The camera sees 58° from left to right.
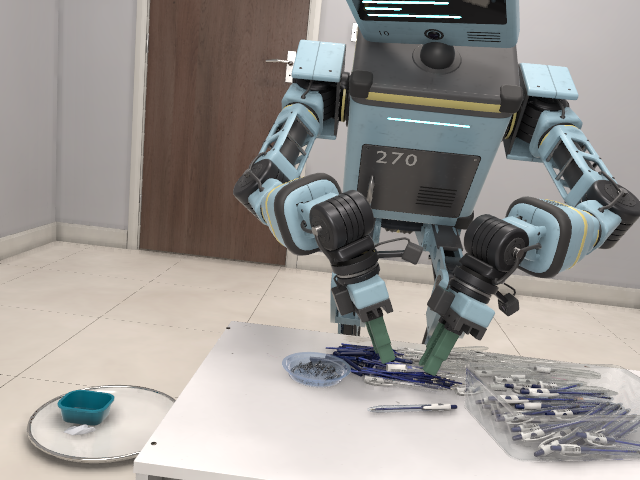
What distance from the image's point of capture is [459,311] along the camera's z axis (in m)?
0.824

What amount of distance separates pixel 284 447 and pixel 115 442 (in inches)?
28.71

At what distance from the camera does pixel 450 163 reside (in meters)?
1.308

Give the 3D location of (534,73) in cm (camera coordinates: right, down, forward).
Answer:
(46.0, -35.7, 124.6)

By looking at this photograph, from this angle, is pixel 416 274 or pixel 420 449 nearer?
pixel 420 449

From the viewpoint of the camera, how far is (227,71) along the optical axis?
287.5 centimetres

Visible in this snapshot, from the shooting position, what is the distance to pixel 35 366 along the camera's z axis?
1619mm

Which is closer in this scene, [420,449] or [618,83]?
[420,449]

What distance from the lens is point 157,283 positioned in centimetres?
251.2

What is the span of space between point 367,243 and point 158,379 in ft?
3.353

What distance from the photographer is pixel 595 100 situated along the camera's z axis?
109.15 inches

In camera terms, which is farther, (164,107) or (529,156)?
(164,107)

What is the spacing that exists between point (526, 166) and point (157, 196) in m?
1.870

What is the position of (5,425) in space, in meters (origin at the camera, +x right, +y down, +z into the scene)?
(-0.712, 0.420, 1.315)

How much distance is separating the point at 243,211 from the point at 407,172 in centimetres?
175.2

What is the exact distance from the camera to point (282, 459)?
2.277ft

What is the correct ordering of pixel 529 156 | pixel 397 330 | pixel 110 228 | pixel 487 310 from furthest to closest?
pixel 110 228 → pixel 397 330 → pixel 529 156 → pixel 487 310

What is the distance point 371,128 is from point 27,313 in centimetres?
144.1

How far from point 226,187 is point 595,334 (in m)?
1.848

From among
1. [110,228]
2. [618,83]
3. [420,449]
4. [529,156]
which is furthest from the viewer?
[110,228]

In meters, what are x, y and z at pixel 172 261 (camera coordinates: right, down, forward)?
(-0.738, 0.108, 2.907)

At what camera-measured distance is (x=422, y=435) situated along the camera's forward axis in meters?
0.784

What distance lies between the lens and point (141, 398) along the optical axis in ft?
4.918
